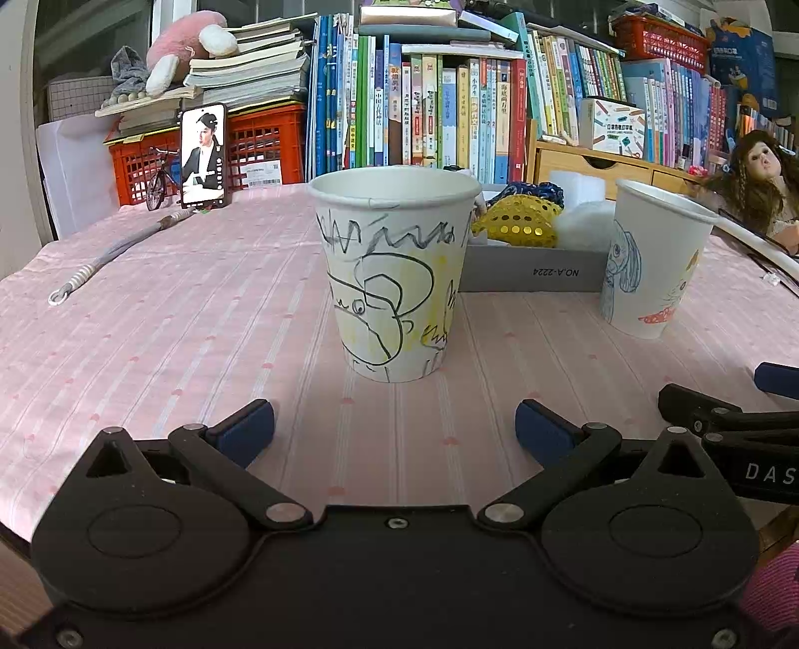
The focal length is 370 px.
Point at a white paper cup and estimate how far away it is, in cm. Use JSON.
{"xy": [392, 226], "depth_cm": 12.7}
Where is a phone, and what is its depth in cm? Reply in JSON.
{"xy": [203, 127], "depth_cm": 44.2}
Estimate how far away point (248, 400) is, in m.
0.158
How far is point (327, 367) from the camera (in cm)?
18.2
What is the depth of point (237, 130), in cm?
48.8
